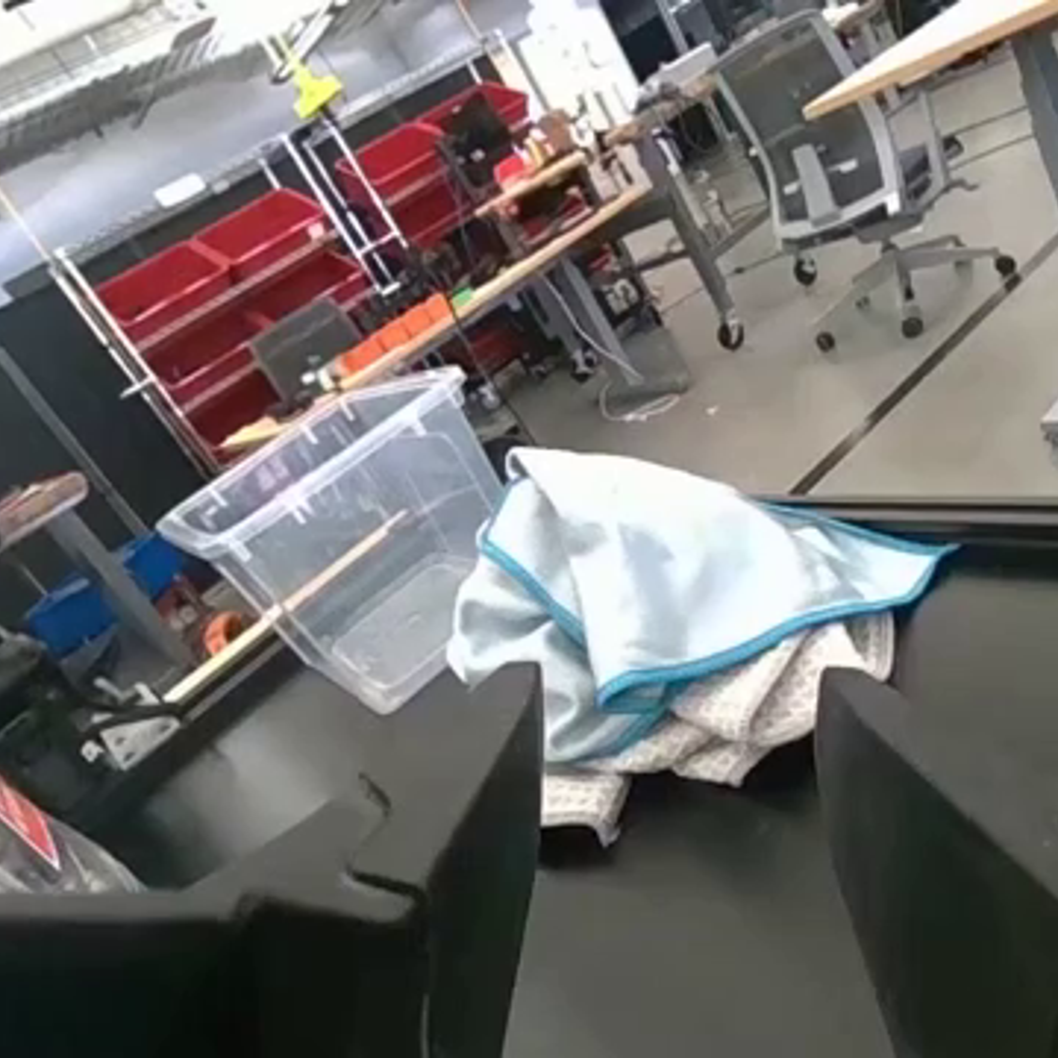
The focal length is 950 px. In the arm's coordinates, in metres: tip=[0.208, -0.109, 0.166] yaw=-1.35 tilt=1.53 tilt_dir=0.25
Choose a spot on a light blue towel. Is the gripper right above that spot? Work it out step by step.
Light blue towel: pixel (648, 577)
Where the gripper would land: below the image
Error right in the image ≈ -0.048 m
Error up in the image ≈ 0.256 m
Image right, in the arm's axes = (cos(yaw), sin(yaw)) = (cos(-1.35), sin(-1.35)) = (0.219, -0.976)
Image up, in the arm's axes = (-sin(yaw), cos(yaw)) = (0.976, 0.219)
Move = error right * image right + error up * image up = -0.048 * (0.219, -0.976) + 0.256 * (0.976, 0.219) = (0.239, 0.103) m
Target = tip + move = (0.208, -0.109) + (0.239, 0.103) = (0.447, -0.006) m
Distance to move = sqrt(0.239^2 + 0.103^2) = 0.260 m
Lined up (within 0.02 m)? 0.260 >= 0.02, so no
